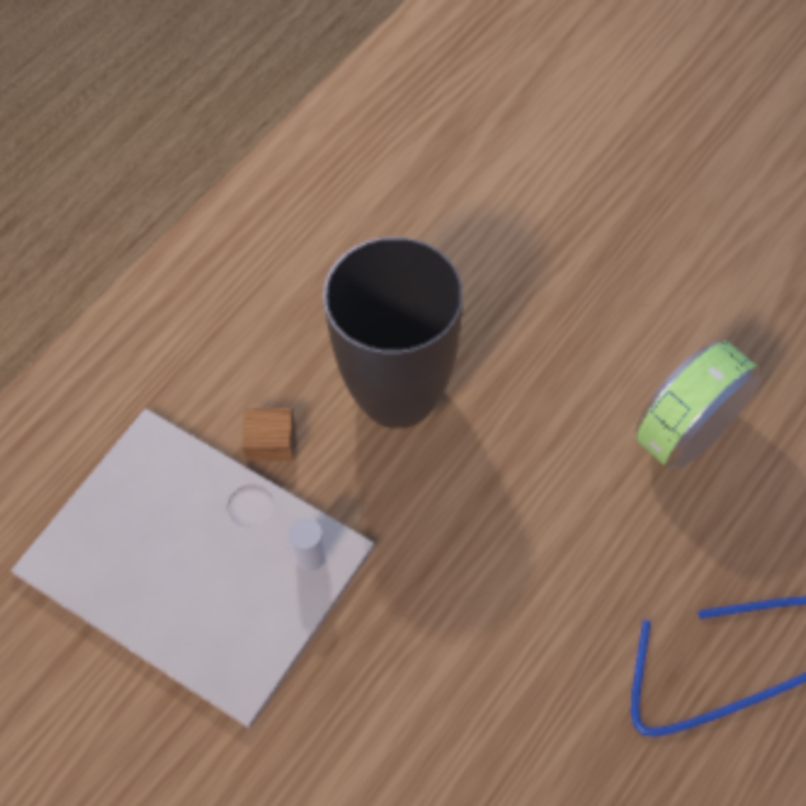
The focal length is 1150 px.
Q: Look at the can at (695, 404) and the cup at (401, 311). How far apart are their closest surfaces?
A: ~12.1 centimeters
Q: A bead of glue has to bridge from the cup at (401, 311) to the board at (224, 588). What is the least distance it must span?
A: ~7.1 centimeters
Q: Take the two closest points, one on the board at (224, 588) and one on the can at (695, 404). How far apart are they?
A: ~18.1 centimeters
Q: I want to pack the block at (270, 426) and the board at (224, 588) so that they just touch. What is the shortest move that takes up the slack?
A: ~0.7 centimeters
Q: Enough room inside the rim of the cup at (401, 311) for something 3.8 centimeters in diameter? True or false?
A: True
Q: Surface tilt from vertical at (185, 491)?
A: ~90 degrees
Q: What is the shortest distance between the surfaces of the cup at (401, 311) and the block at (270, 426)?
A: ~4.0 centimeters
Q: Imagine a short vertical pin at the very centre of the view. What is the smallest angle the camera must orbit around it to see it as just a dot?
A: ~29 degrees
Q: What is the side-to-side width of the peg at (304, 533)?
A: ~2.0 centimeters
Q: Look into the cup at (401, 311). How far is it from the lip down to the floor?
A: ~12.0 centimeters
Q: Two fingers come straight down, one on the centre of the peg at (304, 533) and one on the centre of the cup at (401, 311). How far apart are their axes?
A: ~13.3 centimeters
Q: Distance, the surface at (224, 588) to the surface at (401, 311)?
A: ~21.4 centimeters
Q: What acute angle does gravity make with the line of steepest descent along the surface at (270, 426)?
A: ~90 degrees
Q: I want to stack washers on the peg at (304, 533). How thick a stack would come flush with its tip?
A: ~3.9 centimeters
